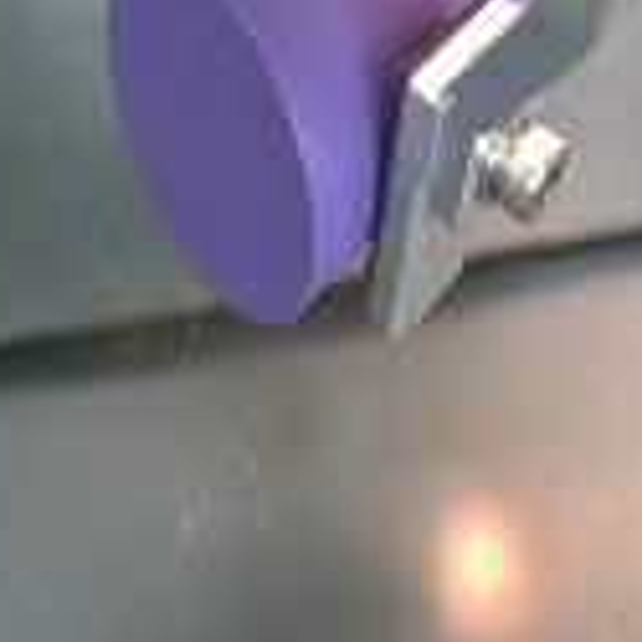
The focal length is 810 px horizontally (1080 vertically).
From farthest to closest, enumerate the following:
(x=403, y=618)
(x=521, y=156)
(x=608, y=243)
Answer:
1. (x=608, y=243)
2. (x=403, y=618)
3. (x=521, y=156)

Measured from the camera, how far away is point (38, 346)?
25.3 cm

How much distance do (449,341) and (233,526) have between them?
0.283 ft

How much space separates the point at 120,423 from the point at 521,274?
0.139 meters

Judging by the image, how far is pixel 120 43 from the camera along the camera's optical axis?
14.3 centimetres

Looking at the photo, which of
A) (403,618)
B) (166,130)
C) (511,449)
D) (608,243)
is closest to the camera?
(166,130)

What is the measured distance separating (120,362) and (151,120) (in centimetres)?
11.6

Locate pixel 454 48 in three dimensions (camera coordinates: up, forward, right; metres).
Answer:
(0.029, 0.118, 0.019)

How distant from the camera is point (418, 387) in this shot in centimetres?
25.4

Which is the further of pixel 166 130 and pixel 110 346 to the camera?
pixel 110 346

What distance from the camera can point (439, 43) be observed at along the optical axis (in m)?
0.120

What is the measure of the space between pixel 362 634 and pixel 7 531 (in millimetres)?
100

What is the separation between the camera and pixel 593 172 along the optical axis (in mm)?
278

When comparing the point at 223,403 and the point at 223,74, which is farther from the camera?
the point at 223,403

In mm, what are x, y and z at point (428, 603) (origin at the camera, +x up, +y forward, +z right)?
(-56, 216, 28)

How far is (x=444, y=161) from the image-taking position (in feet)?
0.393

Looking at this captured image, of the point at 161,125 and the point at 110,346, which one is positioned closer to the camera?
the point at 161,125

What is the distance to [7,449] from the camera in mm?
232

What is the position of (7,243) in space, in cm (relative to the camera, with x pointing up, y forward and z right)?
(1.8, 24.0, -9.7)

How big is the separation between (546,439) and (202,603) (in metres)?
0.108

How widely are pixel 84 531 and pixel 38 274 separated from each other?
0.207ft

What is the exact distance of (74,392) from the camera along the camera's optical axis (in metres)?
0.245

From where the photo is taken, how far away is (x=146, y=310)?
0.815 ft
